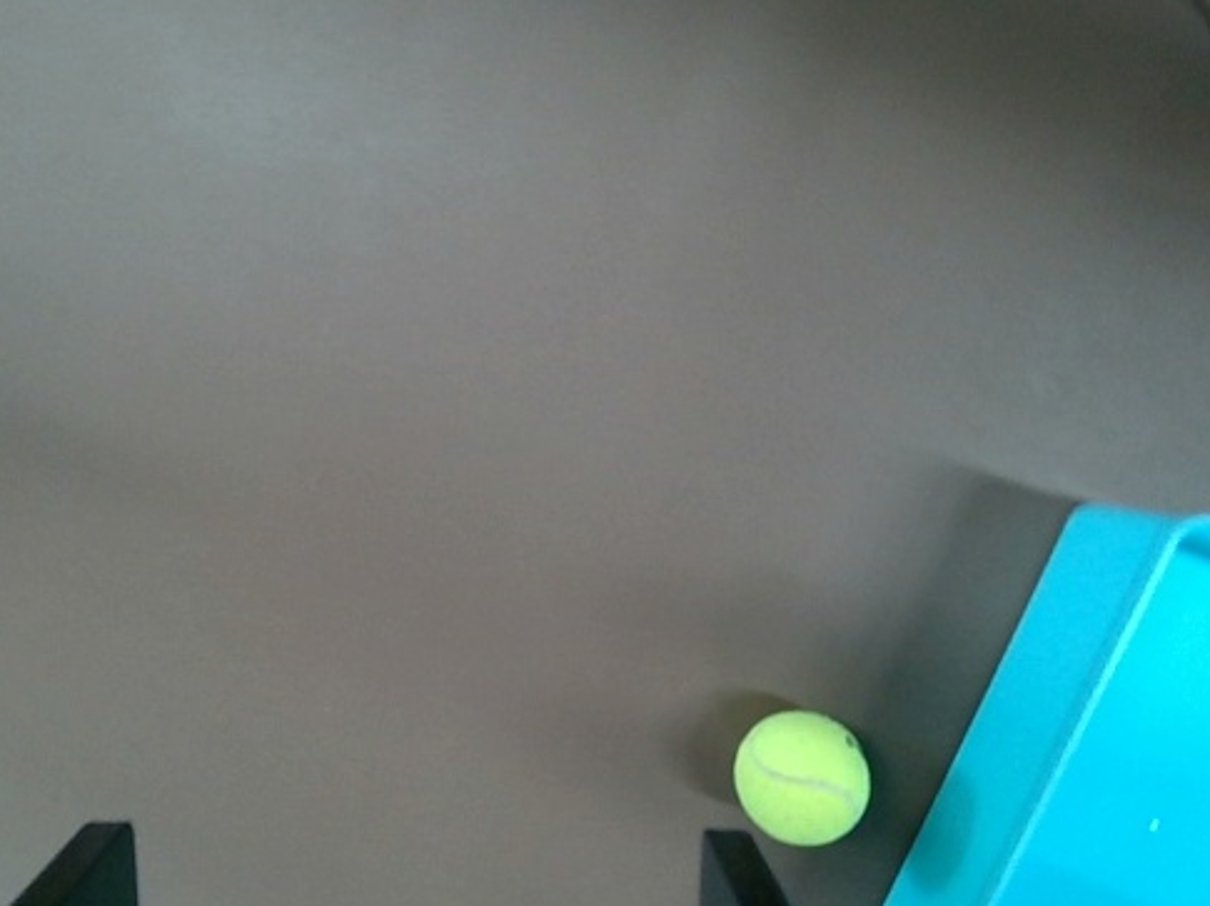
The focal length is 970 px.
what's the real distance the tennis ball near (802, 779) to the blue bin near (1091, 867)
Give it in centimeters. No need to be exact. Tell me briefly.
20 cm or so.
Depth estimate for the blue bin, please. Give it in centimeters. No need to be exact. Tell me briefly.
I'd say 52 cm.
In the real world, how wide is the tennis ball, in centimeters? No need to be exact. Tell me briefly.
Looks like 6 cm.
